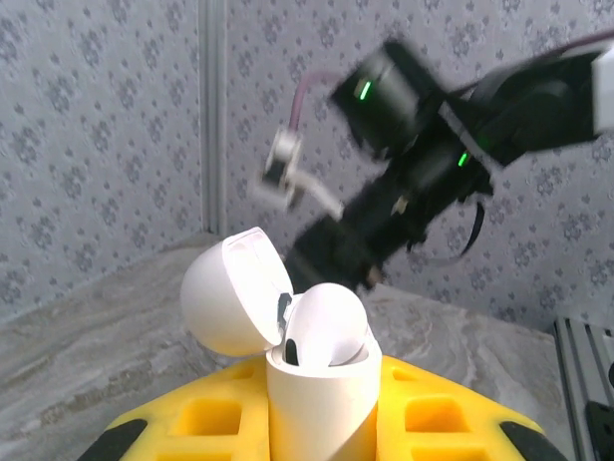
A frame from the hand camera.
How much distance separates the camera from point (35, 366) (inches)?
About 18.5 in.

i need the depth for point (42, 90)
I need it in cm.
About 54.5 cm.

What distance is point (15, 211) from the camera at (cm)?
Approximately 54.7 cm.

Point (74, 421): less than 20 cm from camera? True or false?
false

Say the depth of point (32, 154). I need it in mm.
Point (32, 154) sits about 550 mm away.

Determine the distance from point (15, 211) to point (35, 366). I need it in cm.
Around 22.0 cm.

